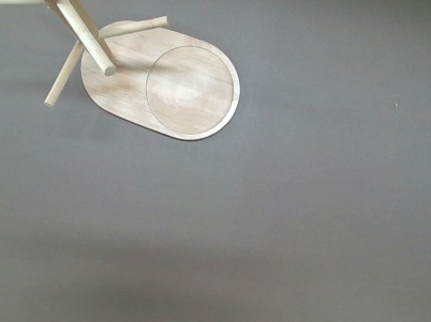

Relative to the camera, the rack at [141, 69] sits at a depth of 56.5 centimetres.
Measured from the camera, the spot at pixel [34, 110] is 56.2 centimetres away.
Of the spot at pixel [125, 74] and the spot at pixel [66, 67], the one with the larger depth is the spot at pixel [125, 74].
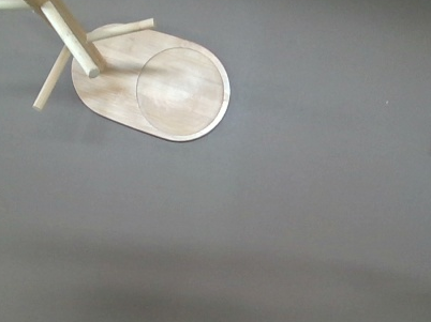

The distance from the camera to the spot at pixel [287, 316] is 59.6 centimetres.
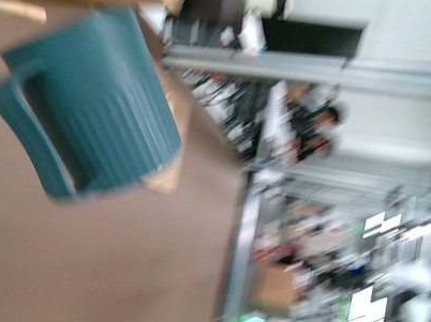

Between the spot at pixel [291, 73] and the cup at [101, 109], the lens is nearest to the cup at [101, 109].
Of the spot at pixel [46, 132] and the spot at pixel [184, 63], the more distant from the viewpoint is the spot at pixel [184, 63].
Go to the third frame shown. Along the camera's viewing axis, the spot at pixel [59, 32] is 19.9 centimetres out.
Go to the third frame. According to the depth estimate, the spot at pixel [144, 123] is 22.4 centimetres from the camera.
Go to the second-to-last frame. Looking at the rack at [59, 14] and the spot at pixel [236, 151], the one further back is the spot at pixel [236, 151].
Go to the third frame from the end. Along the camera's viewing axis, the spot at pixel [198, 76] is 57.1 centimetres out.
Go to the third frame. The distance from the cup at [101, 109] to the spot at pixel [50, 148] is 3.3 centimetres.
